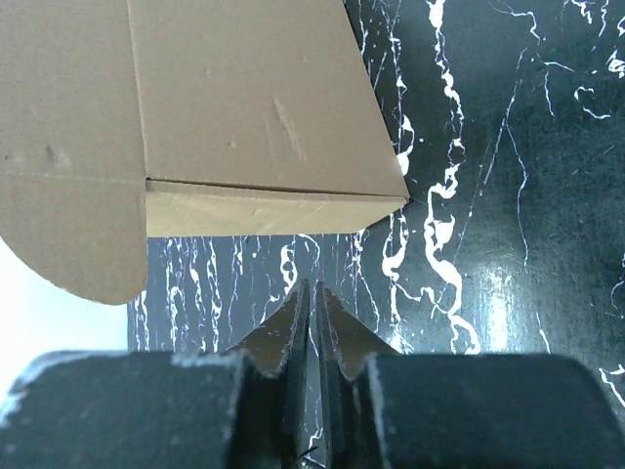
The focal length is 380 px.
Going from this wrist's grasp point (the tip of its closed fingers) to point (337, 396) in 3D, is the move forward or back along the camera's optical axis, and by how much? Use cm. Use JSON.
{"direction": "back", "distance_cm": 10.4}

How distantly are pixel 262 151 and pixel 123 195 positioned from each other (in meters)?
0.08

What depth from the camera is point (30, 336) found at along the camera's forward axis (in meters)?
0.69

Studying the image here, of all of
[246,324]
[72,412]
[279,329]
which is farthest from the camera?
[246,324]

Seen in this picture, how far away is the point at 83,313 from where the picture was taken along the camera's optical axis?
0.75 meters

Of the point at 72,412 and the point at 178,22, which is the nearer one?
the point at 72,412

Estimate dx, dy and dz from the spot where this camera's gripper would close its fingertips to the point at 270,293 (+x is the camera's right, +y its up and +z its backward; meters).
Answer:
(-0.046, -0.039, -0.257)

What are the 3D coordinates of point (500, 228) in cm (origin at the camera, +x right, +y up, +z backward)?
(11.2, 0.6, -23.2)

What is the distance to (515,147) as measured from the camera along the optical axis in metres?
0.23

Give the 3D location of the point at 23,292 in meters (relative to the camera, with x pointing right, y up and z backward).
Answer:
(-0.533, -0.098, -0.689)

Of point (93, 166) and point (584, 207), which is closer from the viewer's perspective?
point (93, 166)

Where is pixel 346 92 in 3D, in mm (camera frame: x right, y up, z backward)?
(22, 108, -282)

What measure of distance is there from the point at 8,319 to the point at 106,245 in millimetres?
714

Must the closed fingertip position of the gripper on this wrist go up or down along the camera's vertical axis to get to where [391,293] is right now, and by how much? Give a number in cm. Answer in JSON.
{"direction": "down", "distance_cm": 2.2}

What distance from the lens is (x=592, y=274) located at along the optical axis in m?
0.20

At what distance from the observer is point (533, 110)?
0.717ft

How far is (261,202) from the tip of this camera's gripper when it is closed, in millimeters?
77

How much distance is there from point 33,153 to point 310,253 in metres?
0.24

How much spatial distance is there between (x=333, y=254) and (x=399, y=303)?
0.260ft

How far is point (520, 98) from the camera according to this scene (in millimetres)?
224

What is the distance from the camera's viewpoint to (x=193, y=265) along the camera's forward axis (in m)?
0.55

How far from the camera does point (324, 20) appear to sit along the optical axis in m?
0.30

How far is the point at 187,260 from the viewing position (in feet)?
1.84

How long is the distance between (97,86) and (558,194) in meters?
0.24

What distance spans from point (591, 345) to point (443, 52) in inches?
7.99

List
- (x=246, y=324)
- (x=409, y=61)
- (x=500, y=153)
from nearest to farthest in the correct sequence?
(x=500, y=153) → (x=409, y=61) → (x=246, y=324)
